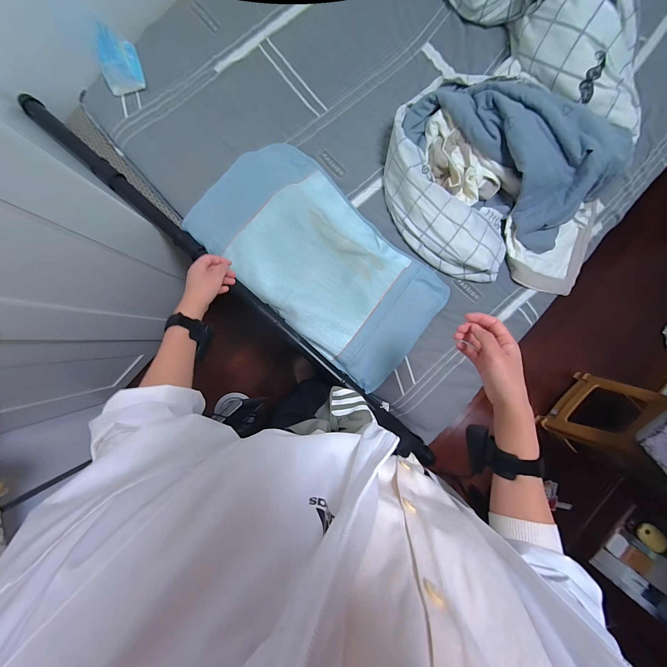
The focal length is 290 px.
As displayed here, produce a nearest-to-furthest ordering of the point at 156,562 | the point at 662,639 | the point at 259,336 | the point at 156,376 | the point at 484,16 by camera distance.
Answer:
the point at 156,562 < the point at 156,376 < the point at 662,639 < the point at 484,16 < the point at 259,336

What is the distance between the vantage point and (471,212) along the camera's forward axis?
2.660 ft

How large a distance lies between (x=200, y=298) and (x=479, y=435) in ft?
1.66

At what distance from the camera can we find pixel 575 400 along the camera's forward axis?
4.712 ft

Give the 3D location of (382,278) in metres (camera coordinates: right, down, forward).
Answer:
(0.140, -0.155, 0.810)

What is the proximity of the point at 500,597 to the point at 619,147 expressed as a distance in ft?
3.34

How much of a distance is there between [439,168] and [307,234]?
431 mm

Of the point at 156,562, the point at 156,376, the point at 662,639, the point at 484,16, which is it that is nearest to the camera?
the point at 156,562

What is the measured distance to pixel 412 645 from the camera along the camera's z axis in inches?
6.70

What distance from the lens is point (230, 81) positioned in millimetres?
874

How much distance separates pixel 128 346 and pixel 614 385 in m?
2.08

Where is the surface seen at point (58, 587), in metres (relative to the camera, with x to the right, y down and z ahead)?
(-0.138, 0.128, 0.144)

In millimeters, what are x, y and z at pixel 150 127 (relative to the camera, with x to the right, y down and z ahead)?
(-543, -611, 848)

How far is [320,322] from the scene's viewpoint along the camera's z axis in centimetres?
77.5

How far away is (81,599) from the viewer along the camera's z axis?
0.14 m

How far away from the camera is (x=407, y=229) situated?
84.6cm

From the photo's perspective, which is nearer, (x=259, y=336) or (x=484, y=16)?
(x=484, y=16)

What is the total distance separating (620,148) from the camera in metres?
0.71

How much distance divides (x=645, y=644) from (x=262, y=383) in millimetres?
1550

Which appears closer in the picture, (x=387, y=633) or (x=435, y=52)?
(x=387, y=633)

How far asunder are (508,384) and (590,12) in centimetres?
99.4

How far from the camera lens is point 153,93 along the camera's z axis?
844mm

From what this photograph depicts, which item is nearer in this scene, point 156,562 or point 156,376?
point 156,562
